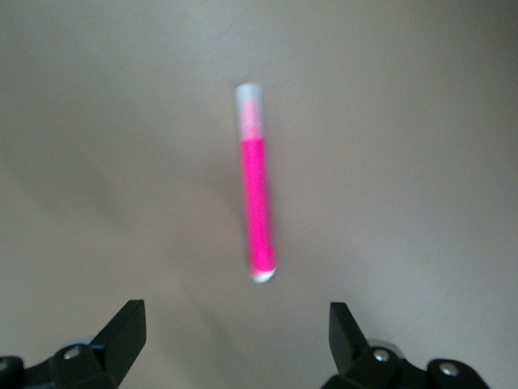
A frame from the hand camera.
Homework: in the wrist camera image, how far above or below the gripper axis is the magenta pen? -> 46 mm up.
